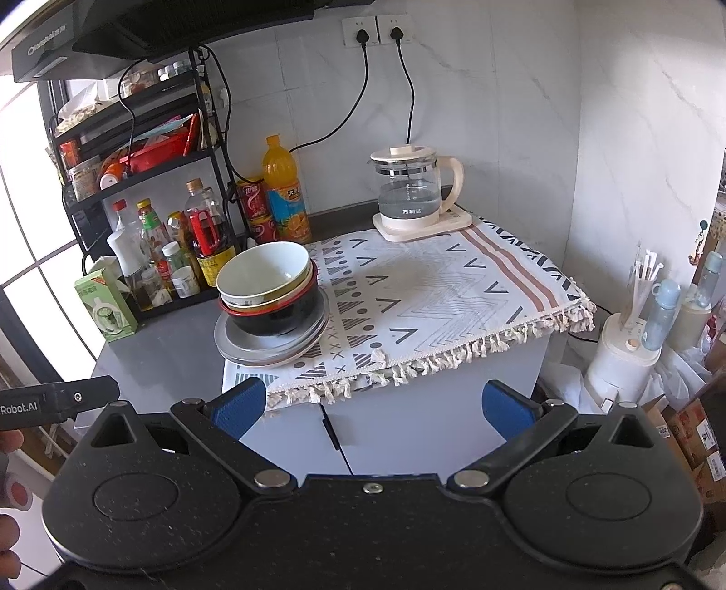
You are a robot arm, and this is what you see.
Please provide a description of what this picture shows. The picture shows a kitchen counter with a patterned, fringed cloth, a glass kettle, stacked bowls and plates, and a black rack of bottles and jars, with black gripper jaws with blue pads in the foreground.
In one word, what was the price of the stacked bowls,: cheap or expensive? Unknown.
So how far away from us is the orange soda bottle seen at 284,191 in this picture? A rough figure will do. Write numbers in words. Seventy-two centimetres.
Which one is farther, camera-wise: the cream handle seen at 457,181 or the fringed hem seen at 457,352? The cream handle.
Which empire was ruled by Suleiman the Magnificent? Suleiman the Magnificent ruled the Ottoman Empire.
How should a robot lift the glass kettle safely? It should grip the kettle firmly by its handle and keep it upright so that the liquid does not spill.
